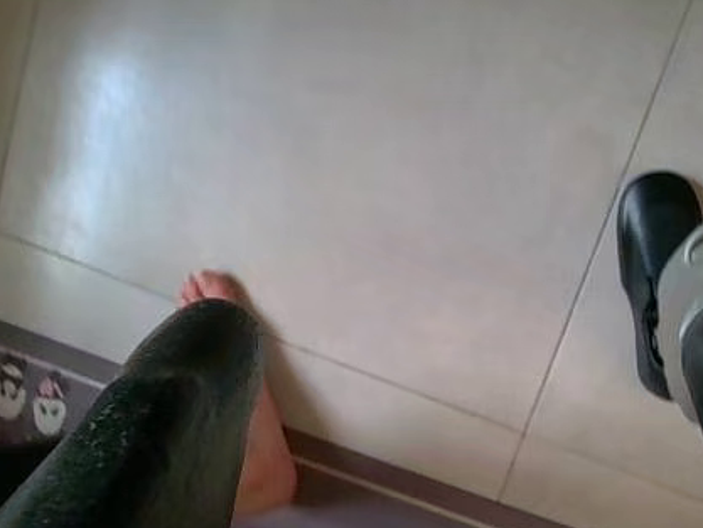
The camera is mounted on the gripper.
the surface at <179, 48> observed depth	27 in
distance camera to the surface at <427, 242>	25 in
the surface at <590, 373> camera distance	24 in
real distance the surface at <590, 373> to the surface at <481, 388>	4 in
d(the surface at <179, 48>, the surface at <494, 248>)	14 in
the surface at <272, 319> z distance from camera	27 in
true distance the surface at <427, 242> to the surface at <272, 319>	7 in
